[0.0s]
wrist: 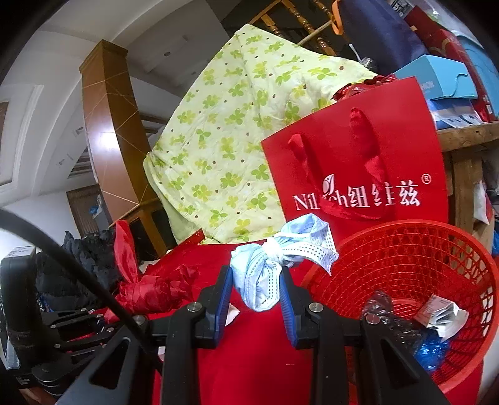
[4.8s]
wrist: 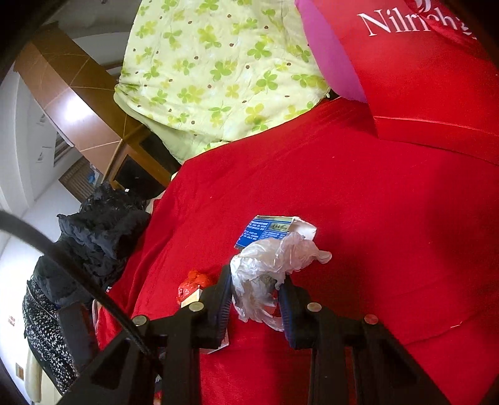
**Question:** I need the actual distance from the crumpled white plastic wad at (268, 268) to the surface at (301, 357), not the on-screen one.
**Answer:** roughly 0.117 m

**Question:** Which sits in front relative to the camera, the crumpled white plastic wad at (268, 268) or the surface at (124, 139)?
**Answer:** the crumpled white plastic wad at (268, 268)

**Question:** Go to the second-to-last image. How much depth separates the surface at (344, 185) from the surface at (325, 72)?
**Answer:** roughly 0.185 m

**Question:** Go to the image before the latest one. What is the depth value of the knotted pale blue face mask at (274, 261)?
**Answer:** roughly 0.120 m

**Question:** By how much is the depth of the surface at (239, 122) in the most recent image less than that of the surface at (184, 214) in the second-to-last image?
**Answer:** 0.388 m

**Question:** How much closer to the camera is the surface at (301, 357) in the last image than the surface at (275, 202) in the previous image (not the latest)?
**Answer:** 0.843 m

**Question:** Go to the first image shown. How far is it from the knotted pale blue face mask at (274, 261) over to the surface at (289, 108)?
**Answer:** roughly 0.712 m

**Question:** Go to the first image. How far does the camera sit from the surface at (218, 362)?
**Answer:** roughly 0.273 m

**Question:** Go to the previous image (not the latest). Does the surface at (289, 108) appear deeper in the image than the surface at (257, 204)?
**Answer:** nope

